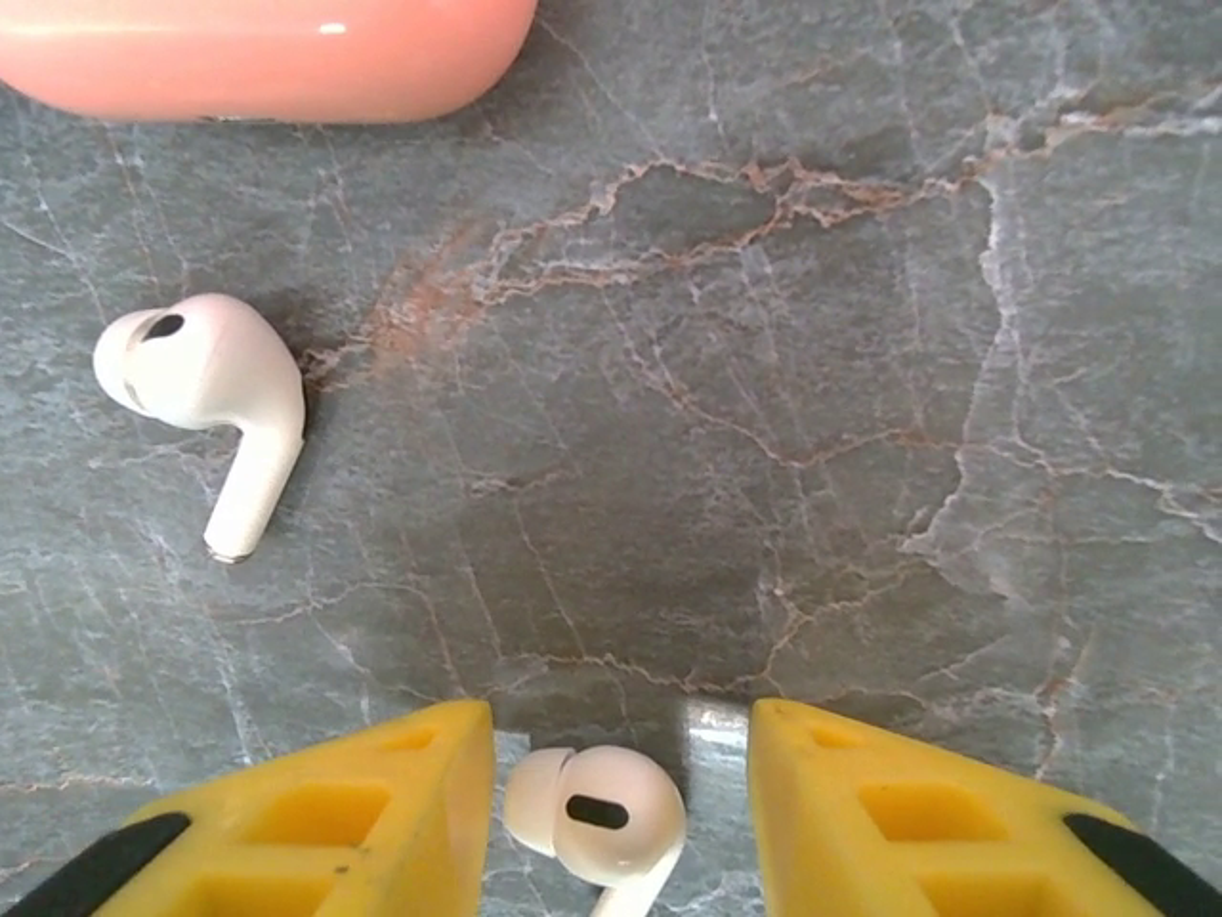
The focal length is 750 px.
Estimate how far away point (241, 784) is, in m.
0.069
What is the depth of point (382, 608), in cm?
9.7
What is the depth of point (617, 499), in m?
0.088
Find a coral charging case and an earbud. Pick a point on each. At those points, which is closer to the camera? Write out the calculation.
Coral charging case: at (319, 62), depth ≈ 6.5 cm
Earbud: at (600, 810), depth ≈ 8.6 cm
Depths: 6.5 < 8.6
Closer to the camera: coral charging case
